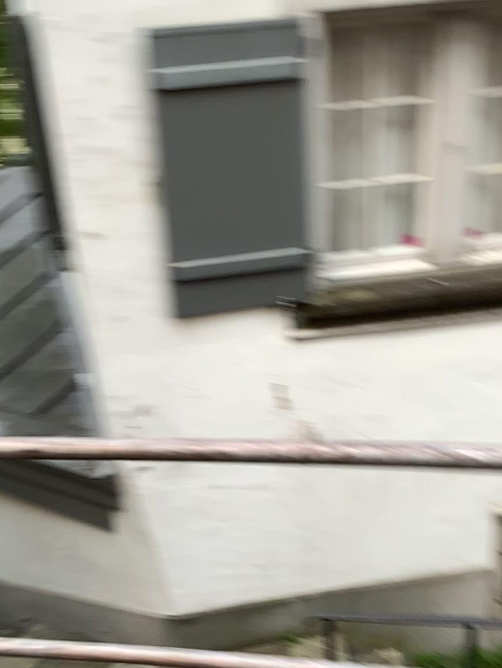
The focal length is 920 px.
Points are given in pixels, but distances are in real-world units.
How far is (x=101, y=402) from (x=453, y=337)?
5.59 feet

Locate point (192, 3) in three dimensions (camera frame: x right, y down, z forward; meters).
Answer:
(-0.23, -1.30, 3.76)

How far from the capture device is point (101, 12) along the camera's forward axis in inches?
146

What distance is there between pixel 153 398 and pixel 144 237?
0.77 metres

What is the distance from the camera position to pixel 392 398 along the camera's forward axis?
4469 mm

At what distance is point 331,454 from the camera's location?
1076 mm

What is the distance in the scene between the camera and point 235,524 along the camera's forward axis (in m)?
4.56

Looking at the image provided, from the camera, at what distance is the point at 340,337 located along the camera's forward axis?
14.2 ft

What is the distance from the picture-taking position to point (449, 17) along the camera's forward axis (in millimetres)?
4146

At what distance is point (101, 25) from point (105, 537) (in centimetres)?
251

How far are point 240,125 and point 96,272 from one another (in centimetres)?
90

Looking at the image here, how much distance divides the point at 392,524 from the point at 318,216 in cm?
164

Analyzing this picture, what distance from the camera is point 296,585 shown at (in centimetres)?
485

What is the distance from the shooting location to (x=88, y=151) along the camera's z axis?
153 inches

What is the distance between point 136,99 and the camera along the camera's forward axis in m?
3.81

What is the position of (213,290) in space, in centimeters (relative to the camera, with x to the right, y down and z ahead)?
(-16, -19, 413)

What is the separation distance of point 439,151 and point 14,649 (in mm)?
3492

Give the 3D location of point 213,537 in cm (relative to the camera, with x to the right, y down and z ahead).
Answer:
(-19, 103, 460)
